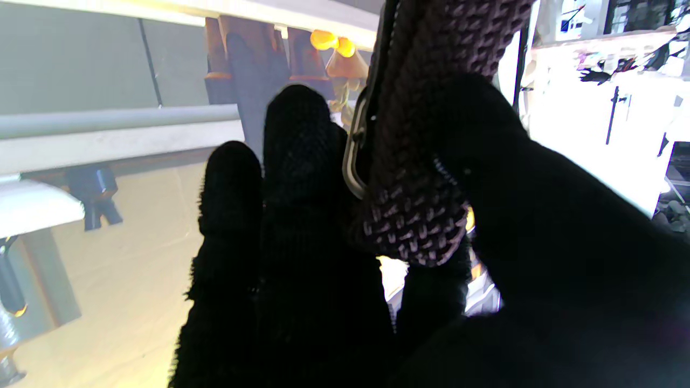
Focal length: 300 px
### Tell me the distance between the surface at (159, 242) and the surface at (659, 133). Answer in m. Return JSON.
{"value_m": 3.277}

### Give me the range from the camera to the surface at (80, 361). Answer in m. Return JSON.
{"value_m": 0.271}

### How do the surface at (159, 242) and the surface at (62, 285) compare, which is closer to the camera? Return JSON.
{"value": "surface at (62, 285)"}

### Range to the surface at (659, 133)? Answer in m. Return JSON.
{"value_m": 2.215}

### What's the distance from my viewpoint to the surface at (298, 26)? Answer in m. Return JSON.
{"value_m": 0.415}

